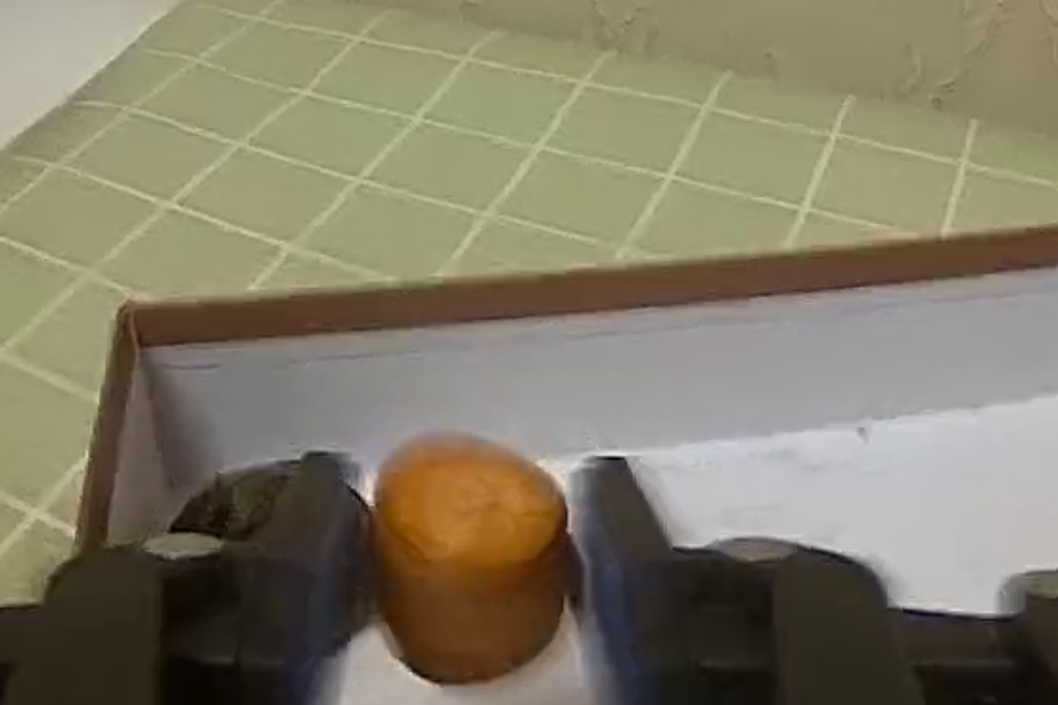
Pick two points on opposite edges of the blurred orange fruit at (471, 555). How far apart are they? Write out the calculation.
True span ~ 2.6 cm
Edges: (471, 437), (471, 684)
Span in pixels = 684 - 437 = 247 px
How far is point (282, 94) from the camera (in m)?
0.427
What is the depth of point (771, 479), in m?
0.282
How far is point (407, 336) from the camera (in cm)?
27.1
